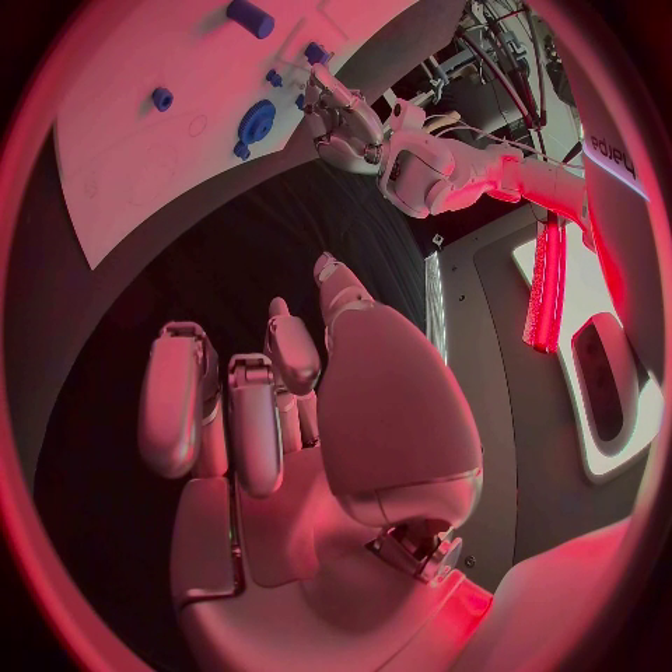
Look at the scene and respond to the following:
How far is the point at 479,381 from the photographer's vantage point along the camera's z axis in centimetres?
122.9

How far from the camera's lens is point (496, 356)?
3.963 feet

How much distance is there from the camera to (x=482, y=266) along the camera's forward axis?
1.786 meters

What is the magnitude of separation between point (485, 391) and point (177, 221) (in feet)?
5.852

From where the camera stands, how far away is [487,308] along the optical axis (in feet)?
4.869

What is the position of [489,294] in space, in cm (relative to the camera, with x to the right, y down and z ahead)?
(165.0, -34.3, 154.6)

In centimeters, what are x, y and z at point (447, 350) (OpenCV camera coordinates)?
(112.7, 11.7, 163.0)

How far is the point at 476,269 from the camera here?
6.038 ft

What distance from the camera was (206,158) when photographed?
17.4 cm

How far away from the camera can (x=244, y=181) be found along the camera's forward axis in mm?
331

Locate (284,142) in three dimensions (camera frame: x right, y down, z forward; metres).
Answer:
(-0.099, -0.331, 0.316)

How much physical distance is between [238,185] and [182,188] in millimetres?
176

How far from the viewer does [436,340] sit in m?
1.771

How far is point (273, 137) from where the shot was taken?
0.270 metres
